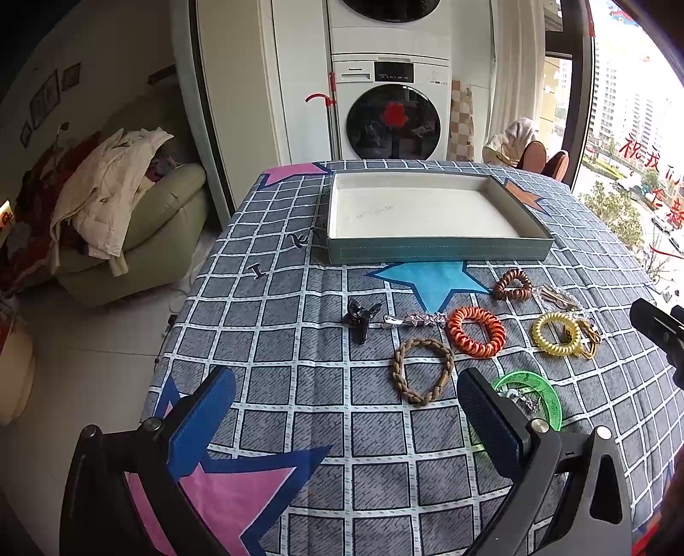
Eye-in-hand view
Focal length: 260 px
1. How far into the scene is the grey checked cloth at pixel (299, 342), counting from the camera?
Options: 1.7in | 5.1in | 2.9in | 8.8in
8.8in
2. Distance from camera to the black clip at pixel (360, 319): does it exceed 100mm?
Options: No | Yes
Yes
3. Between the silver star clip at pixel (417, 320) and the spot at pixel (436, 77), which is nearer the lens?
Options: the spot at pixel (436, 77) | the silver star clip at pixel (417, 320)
the silver star clip at pixel (417, 320)
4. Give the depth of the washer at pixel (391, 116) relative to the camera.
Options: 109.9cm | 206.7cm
109.9cm
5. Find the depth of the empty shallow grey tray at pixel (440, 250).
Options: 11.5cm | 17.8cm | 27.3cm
27.3cm
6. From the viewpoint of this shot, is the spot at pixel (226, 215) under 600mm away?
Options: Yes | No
No
